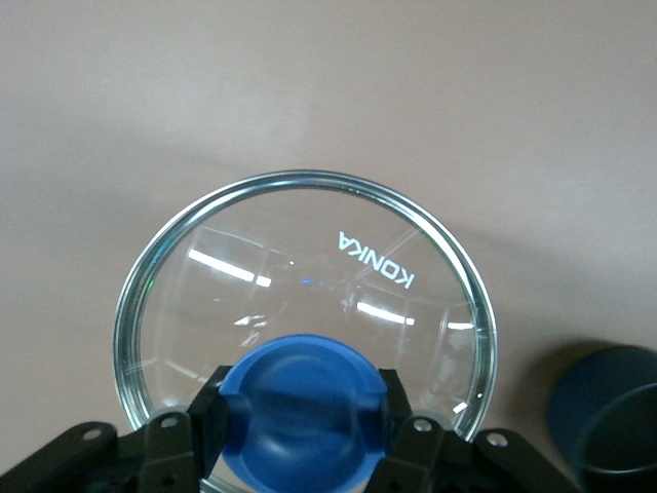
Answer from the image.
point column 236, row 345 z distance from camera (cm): 41.0
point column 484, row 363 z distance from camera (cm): 17.4
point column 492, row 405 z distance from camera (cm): 44.8
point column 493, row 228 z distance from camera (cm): 41.8
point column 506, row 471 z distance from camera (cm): 9.4
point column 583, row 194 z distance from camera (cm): 40.3
